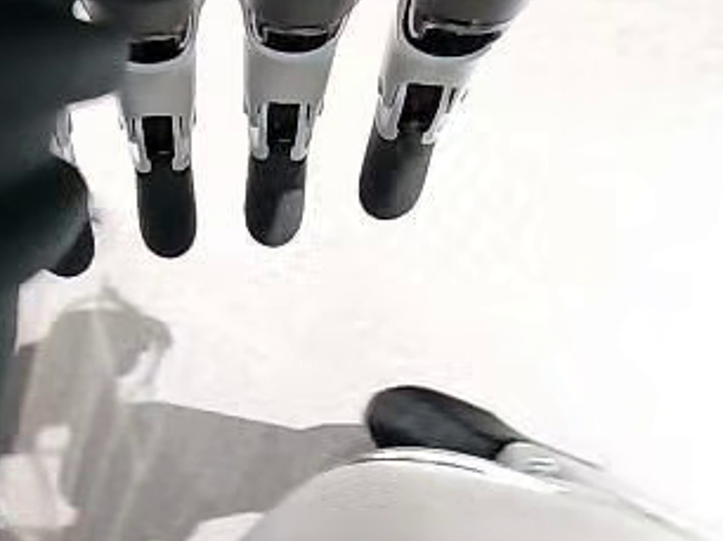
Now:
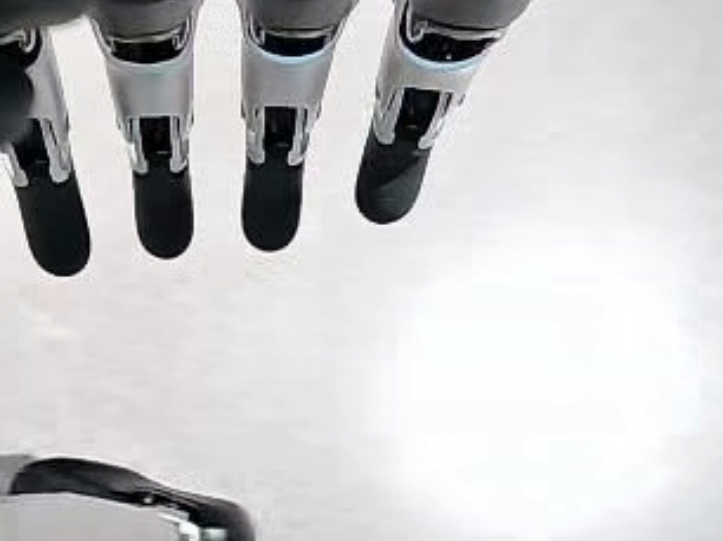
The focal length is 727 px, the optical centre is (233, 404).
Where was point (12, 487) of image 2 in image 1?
[371, 403]
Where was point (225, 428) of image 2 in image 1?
[597, 385]
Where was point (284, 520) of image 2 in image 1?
[640, 490]
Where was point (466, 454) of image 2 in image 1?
out of view
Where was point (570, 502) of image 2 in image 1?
out of view
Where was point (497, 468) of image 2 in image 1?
out of view
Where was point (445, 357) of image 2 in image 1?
out of view
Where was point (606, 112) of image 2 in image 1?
out of view
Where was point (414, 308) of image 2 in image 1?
out of view
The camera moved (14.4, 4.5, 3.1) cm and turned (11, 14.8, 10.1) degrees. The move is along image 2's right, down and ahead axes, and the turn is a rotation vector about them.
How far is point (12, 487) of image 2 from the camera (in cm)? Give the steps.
Match in image 1: (371, 403)
Lens distortion: small
Corrected for the turn = (371, 403) rotated by (-11, -14.8, -10.1) degrees = (193, 535)
Parallax in x = 193 − 12 = 181 px
Pixels from centre = 193 − 233 = -40 px
Depth = (focal length × move right − pixels from centre × move ahead) ÷ parallax = (727 × 14.4 − (-40) × 3.1) ÷ 181 = (10468.8 − (-124)) ÷ 181 = 10592.8 ÷ 181 = 58.5 cm
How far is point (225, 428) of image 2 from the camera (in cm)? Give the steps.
Match in image 1: (597, 385)
Lens distortion: small
Corrected for the turn = (597, 385) rotated by (-11, -14.8, -10.1) degrees = (390, 478)
Parallax in x = 390 − 225 = 165 px
Pixels from centre = 390 − 233 = 157 px
Depth = (focal length × move right − pixels from centre × move ahead) ÷ parallax = (727 × 14.4 − 157 × 3.1) ÷ 165 = (10468.8 − 486.7) ÷ 165 = 9982.1 ÷ 165 = 60.5 cm
